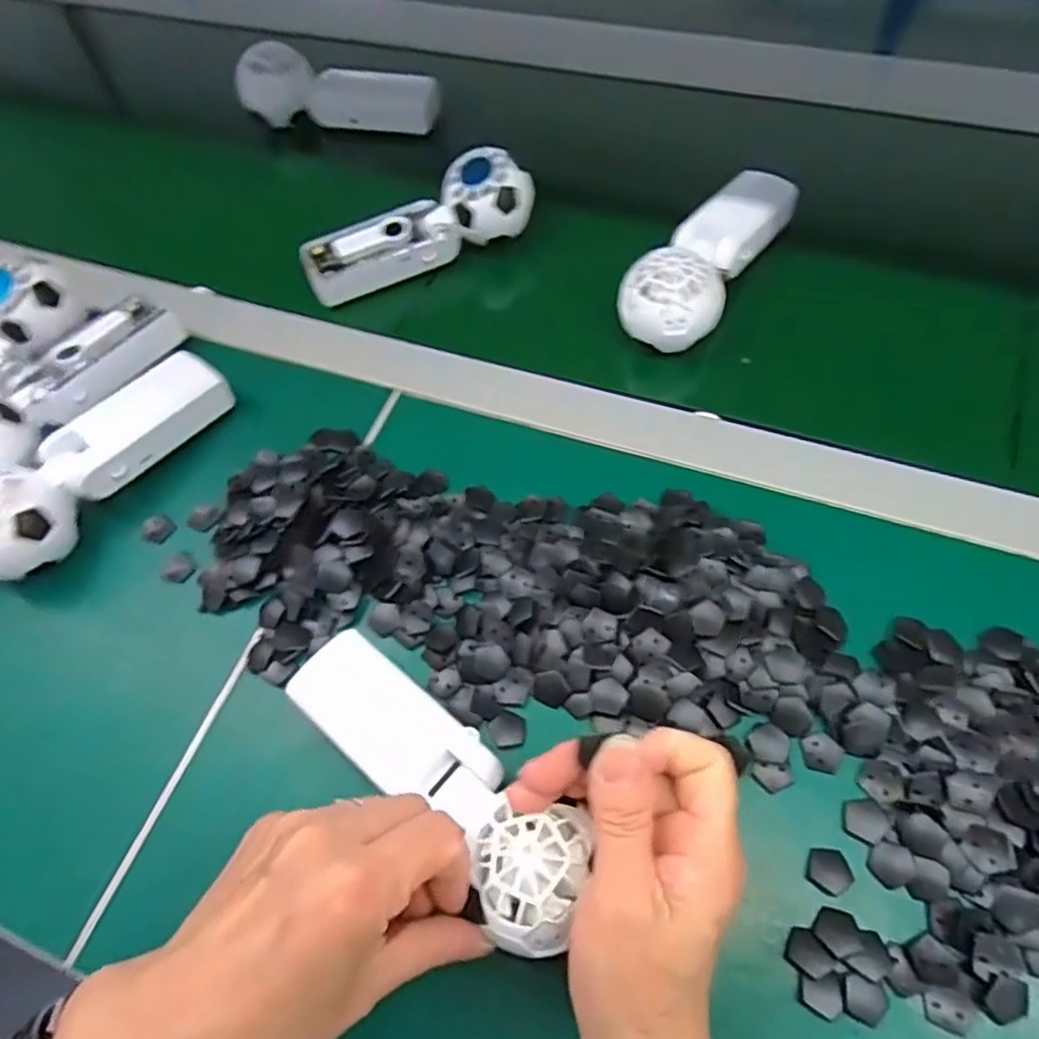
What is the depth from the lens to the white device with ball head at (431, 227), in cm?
49.4
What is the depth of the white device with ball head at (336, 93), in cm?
58.8
